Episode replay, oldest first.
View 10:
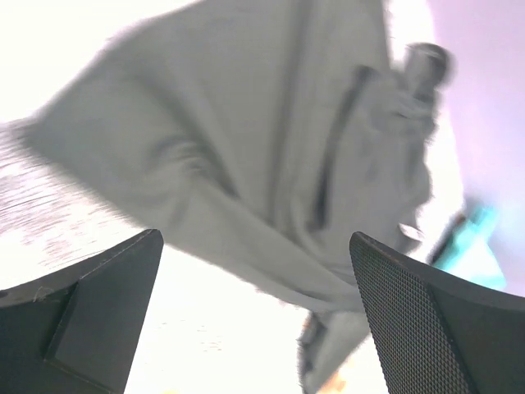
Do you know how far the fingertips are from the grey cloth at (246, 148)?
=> 0.174 m.
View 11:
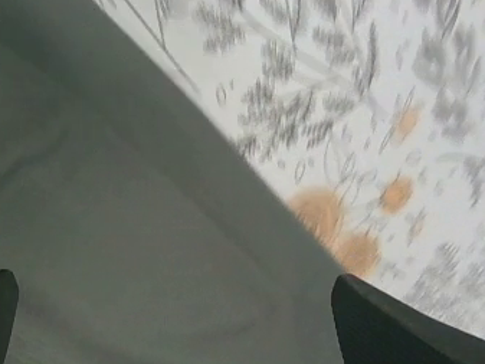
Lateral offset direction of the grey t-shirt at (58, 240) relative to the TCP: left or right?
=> Left.
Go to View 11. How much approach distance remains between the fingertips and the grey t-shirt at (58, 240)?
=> 0.050 m.
